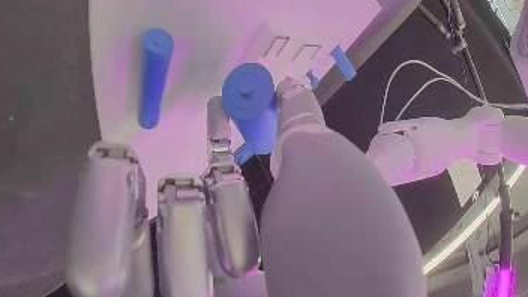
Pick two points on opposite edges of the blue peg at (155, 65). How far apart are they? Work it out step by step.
Real size ~ 4.8 cm
Edge pixels: (152, 128), (158, 29)
Size in pixels = sqrt((158 - 152)**2 + (128 - 29)**2) = 99 px
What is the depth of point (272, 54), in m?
0.15
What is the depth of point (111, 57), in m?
0.07
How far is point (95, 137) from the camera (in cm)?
10.4
